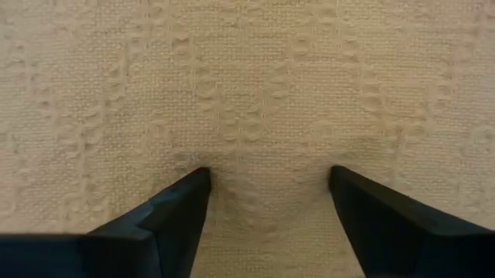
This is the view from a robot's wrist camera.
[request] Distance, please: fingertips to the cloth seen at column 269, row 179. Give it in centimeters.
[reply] I'd put it at 0.6 cm.
